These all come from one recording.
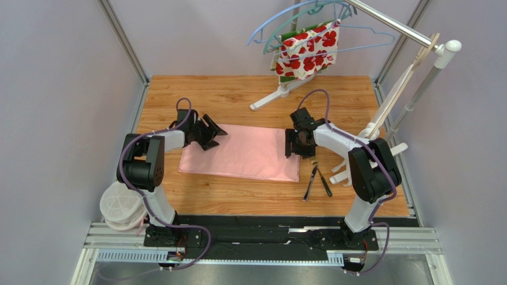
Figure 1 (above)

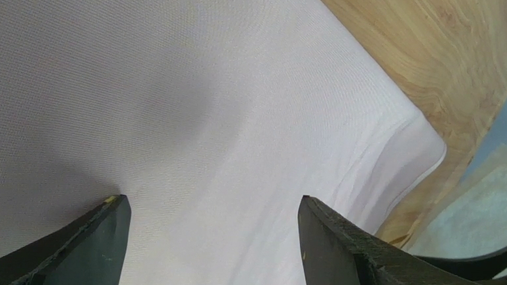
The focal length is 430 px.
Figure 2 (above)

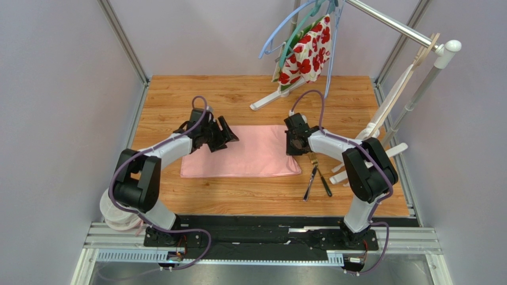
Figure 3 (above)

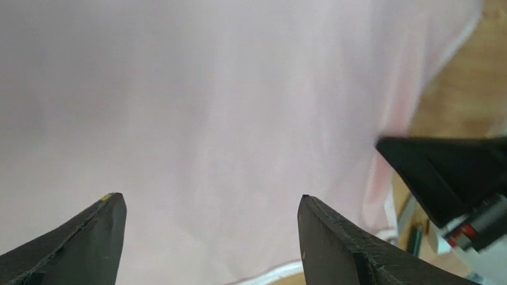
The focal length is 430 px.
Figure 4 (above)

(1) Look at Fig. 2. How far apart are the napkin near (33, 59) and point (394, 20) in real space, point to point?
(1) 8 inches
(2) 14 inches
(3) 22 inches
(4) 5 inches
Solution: 1
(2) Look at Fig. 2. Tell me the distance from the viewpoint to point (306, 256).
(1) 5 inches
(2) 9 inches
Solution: 1
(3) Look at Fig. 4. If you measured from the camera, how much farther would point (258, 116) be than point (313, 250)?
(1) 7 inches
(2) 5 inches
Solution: 2
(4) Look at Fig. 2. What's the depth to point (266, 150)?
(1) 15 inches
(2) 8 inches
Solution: 2
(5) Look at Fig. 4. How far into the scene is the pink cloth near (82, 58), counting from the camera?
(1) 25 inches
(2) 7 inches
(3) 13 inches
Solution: 2
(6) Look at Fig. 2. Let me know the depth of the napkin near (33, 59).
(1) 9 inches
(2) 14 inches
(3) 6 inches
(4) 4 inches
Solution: 4
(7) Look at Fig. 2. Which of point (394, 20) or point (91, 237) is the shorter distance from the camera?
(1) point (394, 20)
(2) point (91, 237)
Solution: 2
